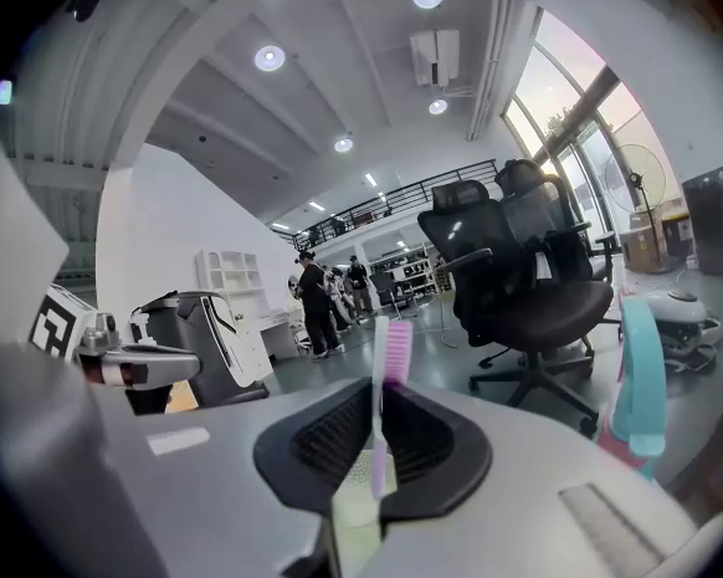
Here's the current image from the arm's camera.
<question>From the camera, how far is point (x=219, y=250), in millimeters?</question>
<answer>2432 mm</answer>
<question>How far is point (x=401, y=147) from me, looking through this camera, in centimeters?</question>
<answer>503.5 cm</answer>
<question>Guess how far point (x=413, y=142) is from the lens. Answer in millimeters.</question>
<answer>4889 mm</answer>
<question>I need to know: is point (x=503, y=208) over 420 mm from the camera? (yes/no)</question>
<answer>yes</answer>
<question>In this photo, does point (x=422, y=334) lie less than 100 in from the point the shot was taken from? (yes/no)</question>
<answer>yes</answer>
